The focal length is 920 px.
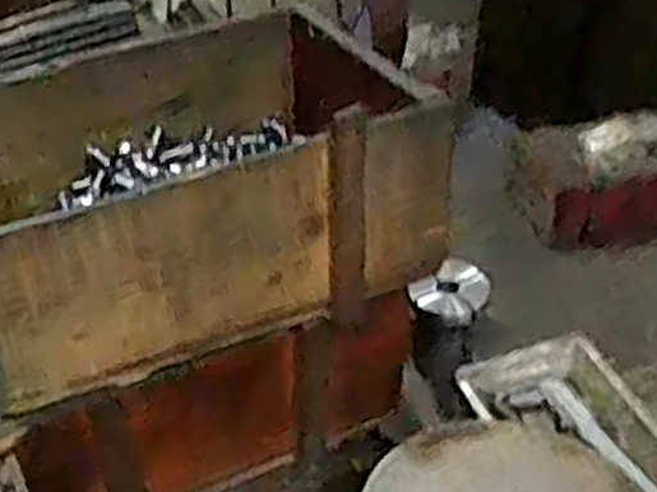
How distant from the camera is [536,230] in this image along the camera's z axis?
2.409 meters

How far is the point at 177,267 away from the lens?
0.620 metres

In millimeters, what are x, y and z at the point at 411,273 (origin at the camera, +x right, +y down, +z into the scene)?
(62, 21, 730)

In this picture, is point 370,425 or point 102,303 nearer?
point 102,303

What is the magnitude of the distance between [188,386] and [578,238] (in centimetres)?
177.2

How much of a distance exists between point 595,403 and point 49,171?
52.0 cm

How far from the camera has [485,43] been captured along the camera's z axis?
8.622ft

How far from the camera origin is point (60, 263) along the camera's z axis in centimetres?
57.1

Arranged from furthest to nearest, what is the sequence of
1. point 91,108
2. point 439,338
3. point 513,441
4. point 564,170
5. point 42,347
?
point 564,170, point 439,338, point 91,108, point 513,441, point 42,347

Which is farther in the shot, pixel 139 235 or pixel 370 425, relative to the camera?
pixel 370 425

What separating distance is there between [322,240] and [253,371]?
13.5 cm

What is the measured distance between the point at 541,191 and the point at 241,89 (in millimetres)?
1651

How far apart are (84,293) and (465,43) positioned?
2262 millimetres

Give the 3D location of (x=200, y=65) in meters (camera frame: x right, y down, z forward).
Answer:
(-0.114, -0.161, 0.812)

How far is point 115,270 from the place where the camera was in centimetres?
59.5

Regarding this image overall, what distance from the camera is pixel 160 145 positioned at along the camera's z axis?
0.792 metres

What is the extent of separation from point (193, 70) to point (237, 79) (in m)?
0.043

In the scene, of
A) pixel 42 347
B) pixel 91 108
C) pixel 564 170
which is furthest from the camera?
pixel 564 170

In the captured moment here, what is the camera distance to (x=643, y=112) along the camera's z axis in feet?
7.195

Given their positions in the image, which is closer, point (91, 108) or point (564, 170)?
point (91, 108)

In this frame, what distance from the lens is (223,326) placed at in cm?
67.0

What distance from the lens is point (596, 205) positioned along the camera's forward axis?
2302 millimetres

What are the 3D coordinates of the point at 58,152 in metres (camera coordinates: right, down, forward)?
(-0.234, -0.082, 0.775)
